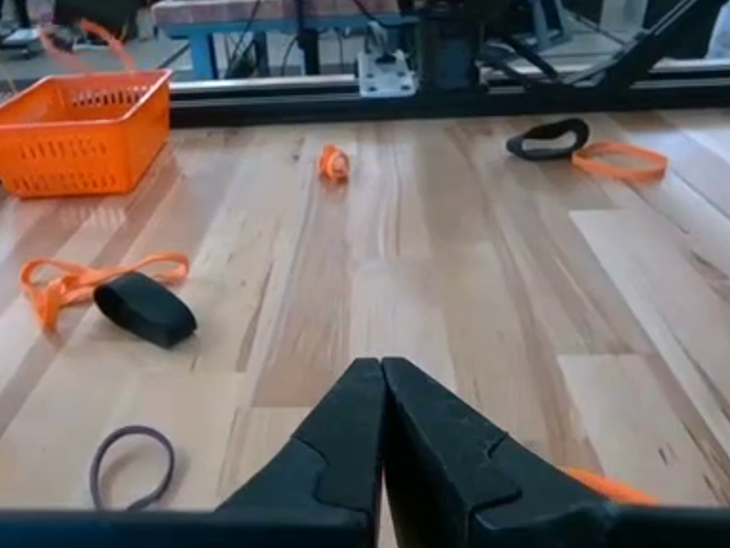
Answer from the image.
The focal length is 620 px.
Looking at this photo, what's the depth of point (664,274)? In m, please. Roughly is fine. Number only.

0.32

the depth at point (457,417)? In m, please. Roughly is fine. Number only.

0.08

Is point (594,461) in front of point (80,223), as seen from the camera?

Yes

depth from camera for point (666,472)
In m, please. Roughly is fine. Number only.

0.21

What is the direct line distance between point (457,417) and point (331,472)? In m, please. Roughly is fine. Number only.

0.02

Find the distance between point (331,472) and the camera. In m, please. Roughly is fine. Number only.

0.06

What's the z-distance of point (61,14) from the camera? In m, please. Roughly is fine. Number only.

0.34

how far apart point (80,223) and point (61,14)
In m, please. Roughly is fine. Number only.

0.13

